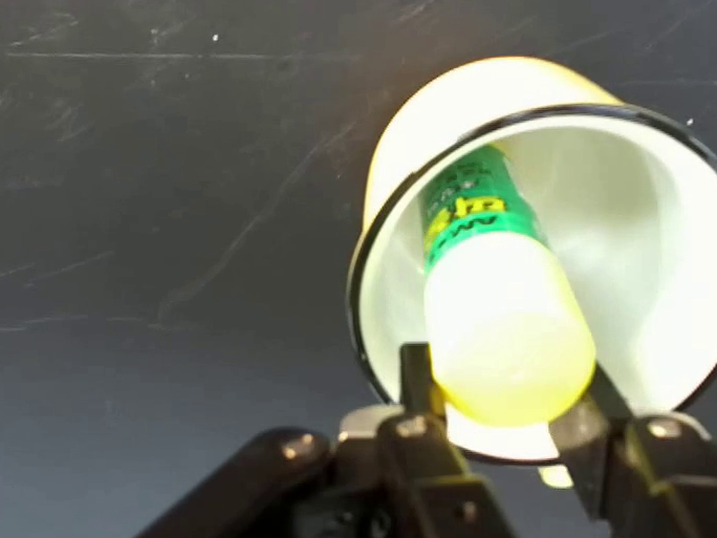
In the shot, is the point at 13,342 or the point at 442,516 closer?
the point at 442,516

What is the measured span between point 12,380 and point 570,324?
0.237 metres

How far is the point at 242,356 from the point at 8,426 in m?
0.103

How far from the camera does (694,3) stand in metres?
0.236

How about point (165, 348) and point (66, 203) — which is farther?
point (165, 348)

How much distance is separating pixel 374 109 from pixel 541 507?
18.5 centimetres

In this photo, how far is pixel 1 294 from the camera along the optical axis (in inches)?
11.11

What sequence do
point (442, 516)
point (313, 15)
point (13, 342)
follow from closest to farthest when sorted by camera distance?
point (442, 516)
point (313, 15)
point (13, 342)

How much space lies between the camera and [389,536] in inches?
4.58

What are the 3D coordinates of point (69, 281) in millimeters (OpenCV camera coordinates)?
(-105, 5, 280)

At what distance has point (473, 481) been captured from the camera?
0.103 m

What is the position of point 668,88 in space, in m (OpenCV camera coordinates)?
(0.098, -0.057, 0.247)

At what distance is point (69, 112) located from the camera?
0.831 ft

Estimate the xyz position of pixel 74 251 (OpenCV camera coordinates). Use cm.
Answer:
(-10.1, -0.6, 27.4)

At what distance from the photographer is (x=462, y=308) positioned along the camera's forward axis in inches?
5.78

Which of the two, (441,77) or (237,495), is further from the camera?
(441,77)

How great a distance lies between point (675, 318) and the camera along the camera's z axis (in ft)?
0.656

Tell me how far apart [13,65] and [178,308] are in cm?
9.7

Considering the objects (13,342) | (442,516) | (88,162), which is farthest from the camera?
(13,342)

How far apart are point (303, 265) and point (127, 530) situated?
0.498 ft

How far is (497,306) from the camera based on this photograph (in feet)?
0.469

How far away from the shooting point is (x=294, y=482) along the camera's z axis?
109 mm

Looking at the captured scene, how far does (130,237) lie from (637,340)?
6.74 inches
